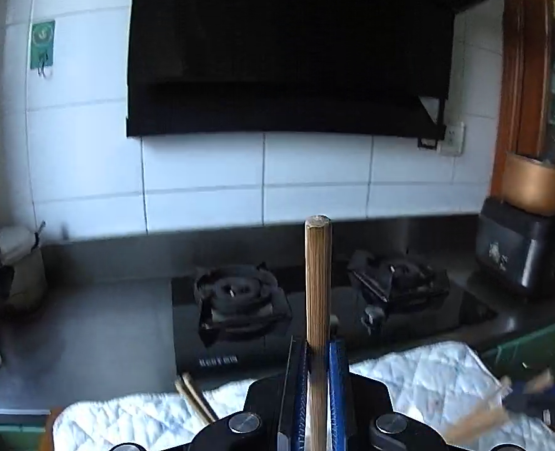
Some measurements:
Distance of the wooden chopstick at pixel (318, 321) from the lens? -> 0.110m
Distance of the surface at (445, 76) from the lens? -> 1.002m
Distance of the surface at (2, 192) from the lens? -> 0.865m
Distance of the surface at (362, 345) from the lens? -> 0.734m
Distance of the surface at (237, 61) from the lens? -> 0.856m
